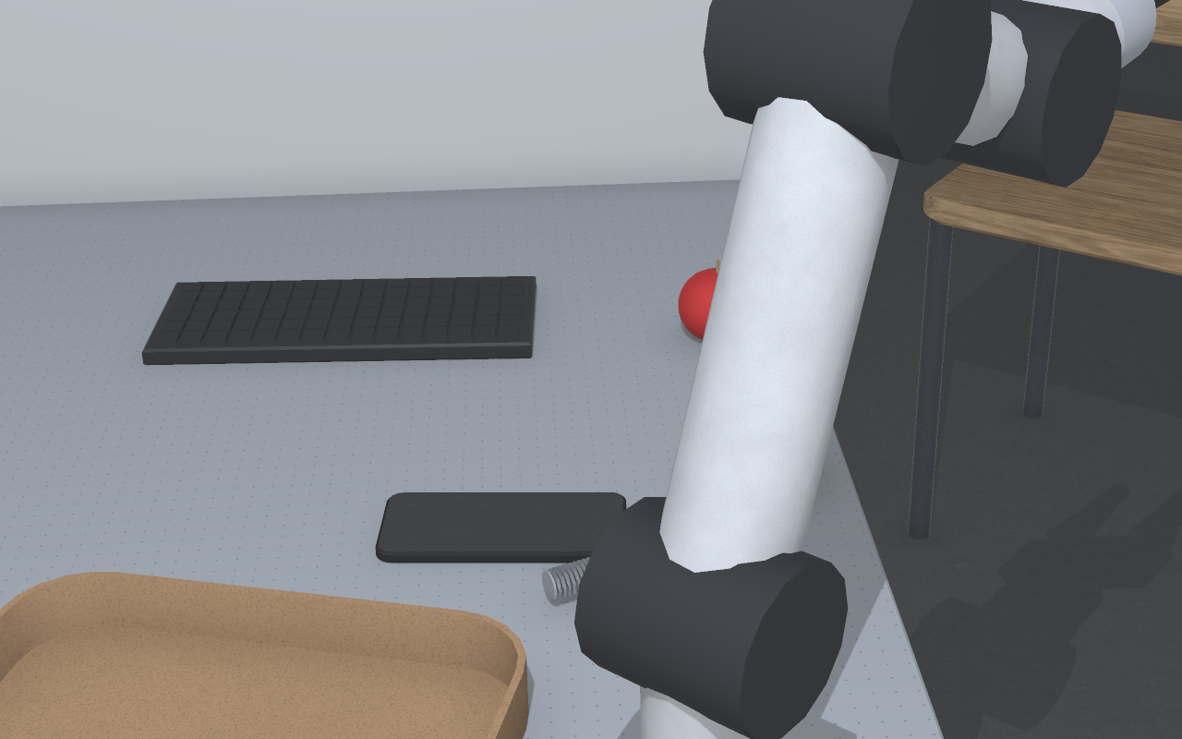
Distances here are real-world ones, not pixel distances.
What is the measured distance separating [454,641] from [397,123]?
0.773 m

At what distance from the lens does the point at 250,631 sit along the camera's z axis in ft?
3.496

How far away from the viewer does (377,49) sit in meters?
1.665

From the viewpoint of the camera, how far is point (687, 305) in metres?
1.401

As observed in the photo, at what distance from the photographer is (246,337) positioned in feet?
4.621

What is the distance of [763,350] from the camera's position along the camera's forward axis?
75.5 cm

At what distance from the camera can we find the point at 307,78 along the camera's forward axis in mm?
1675

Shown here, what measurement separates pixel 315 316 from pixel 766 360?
0.746 meters

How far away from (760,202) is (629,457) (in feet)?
1.732

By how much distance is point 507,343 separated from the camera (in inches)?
55.06

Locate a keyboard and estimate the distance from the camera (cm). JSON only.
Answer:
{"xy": [344, 321], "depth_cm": 143.2}

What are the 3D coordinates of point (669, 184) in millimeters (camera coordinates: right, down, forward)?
(75, -177, 1733)

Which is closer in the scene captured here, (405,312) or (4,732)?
(4,732)

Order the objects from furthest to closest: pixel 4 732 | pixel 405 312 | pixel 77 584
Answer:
1. pixel 405 312
2. pixel 77 584
3. pixel 4 732

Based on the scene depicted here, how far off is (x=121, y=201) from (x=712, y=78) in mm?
1075

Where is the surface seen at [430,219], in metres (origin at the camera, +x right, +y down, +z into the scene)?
(-0.147, -0.138, 1.665)

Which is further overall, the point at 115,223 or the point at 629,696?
the point at 115,223

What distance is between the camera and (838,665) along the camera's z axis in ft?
3.421
